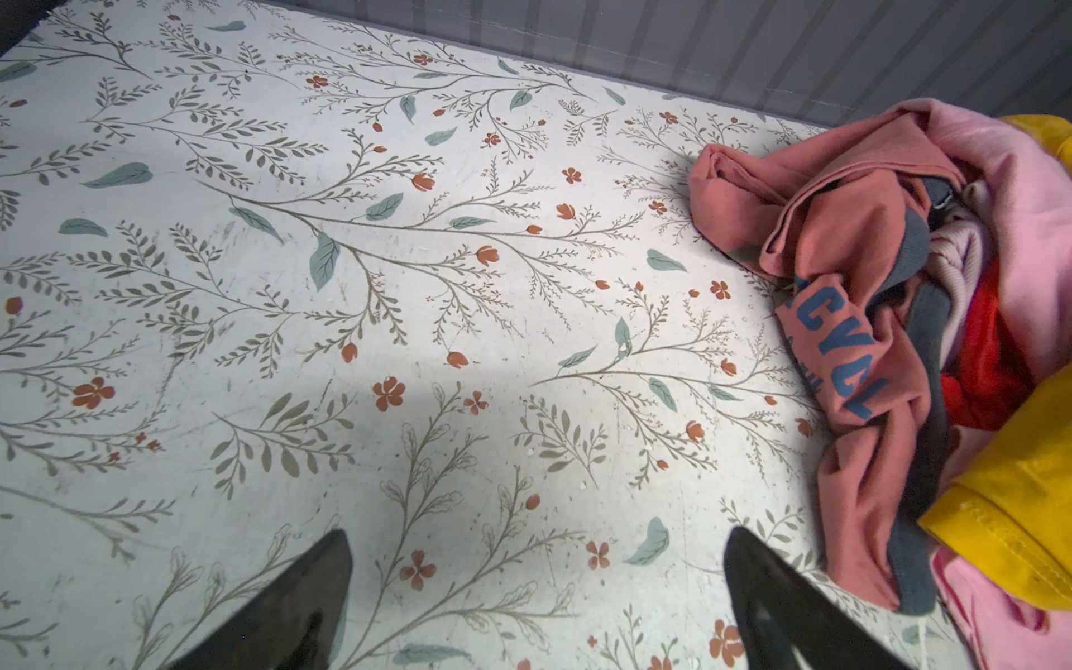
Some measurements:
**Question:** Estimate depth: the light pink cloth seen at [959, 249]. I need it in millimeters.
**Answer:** 216 millimeters.

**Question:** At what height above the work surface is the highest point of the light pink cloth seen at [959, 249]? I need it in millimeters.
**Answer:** 85 millimeters.

